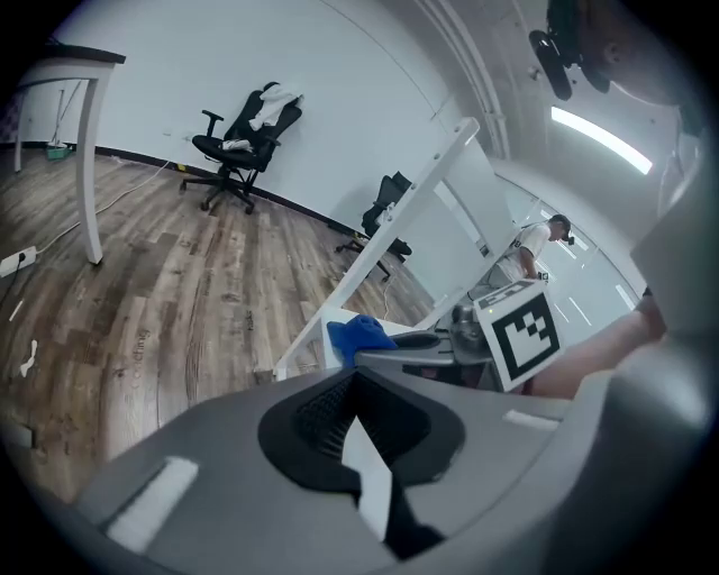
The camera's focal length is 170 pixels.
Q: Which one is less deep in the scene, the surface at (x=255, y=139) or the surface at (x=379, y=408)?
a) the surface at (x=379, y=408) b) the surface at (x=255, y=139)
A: a
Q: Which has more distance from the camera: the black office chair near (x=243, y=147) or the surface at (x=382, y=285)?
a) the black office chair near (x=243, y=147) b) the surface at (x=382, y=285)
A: b
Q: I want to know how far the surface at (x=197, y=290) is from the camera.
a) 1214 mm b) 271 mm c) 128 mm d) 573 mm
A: d
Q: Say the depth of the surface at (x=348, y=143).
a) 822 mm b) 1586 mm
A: b
